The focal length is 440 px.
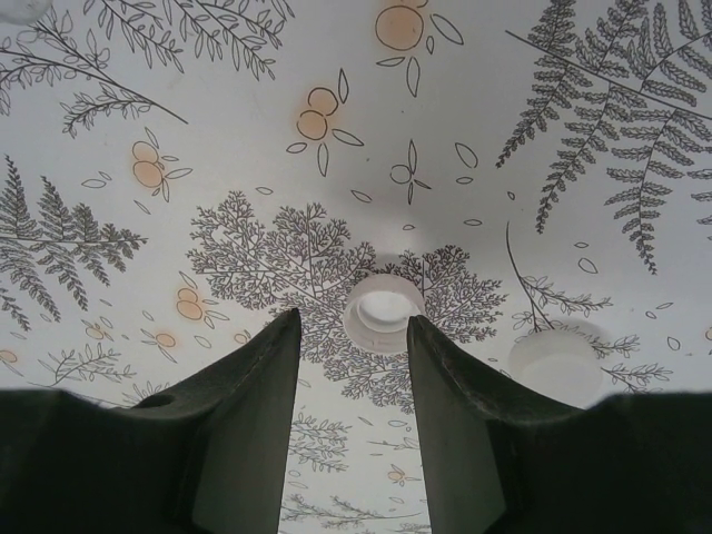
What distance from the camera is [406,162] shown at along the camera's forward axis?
13.8 cm

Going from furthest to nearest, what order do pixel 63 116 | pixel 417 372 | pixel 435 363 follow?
pixel 63 116 > pixel 417 372 > pixel 435 363

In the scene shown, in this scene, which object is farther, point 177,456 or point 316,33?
point 316,33

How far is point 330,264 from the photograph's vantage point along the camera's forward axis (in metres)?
0.162

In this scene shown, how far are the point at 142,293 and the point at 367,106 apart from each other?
0.395 feet

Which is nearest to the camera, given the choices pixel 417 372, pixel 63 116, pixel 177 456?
pixel 177 456

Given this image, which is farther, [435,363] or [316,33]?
[316,33]

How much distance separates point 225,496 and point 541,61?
0.414ft

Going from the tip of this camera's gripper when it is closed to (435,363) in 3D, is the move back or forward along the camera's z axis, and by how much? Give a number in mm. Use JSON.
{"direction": "back", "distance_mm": 51}

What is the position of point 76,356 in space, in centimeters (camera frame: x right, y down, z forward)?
(-13.5, 4.4, 20.8)

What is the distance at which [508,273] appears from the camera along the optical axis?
0.156m

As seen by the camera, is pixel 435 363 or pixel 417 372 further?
pixel 417 372

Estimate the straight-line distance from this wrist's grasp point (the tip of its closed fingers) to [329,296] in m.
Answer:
0.024

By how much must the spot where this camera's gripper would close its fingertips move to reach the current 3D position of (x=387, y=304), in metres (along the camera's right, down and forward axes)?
(0.013, -0.004, 0.018)

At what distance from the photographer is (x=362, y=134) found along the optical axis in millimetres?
134

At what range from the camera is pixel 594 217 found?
0.141m

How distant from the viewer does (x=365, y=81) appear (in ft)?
0.413

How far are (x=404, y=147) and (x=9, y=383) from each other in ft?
0.776

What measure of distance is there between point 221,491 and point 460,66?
11.6 cm

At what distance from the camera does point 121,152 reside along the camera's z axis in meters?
0.147

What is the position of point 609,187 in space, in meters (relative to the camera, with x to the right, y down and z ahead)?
(0.078, -0.024, 0.135)

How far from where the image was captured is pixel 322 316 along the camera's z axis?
17.6 centimetres

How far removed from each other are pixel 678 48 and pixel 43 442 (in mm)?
151

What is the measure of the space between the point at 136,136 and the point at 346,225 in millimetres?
75

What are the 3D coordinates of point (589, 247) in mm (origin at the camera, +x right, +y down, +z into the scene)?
(78, -6, 147)

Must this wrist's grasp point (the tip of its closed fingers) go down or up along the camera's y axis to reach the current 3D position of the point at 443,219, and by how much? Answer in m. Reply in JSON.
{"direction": "up", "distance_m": 0.034}

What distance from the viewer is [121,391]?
21.8 cm
